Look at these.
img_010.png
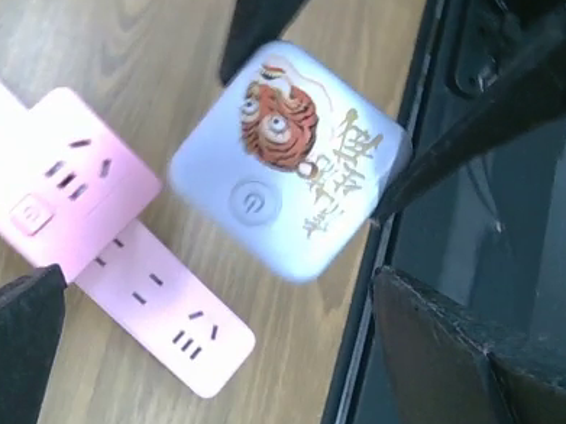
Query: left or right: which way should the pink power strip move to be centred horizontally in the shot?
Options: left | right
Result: right
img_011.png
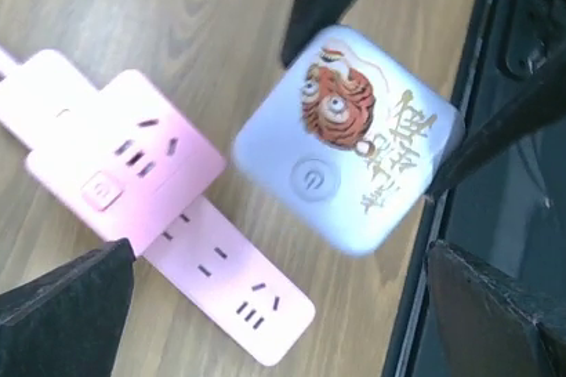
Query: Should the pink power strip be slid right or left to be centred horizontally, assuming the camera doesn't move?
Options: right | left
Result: right
